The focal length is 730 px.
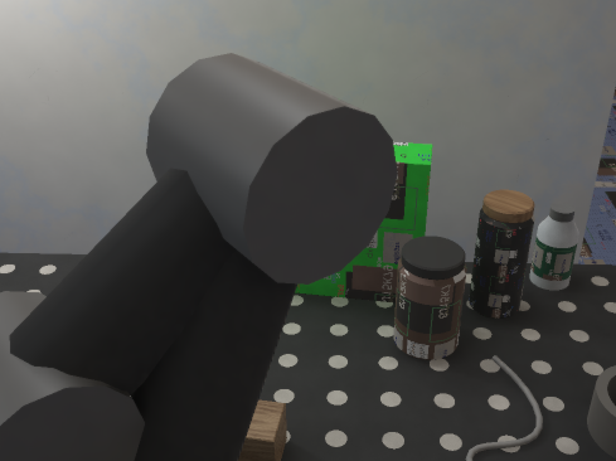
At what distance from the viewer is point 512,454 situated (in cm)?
72.1

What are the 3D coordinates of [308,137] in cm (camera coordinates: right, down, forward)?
(0.0, -4.1, 31.9)

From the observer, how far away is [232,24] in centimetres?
112.2

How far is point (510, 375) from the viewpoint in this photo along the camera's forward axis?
81.2cm

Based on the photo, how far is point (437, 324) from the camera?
0.81m

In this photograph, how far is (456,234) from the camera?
129.7 cm

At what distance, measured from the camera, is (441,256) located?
0.79 metres

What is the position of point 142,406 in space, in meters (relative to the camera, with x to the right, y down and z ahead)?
(-0.089, 0.094, 0.392)

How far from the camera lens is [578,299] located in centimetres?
93.7

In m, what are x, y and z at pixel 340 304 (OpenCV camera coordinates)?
(0.042, 0.094, 0.934)

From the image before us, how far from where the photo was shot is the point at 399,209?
86.3 cm

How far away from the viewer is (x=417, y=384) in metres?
0.81
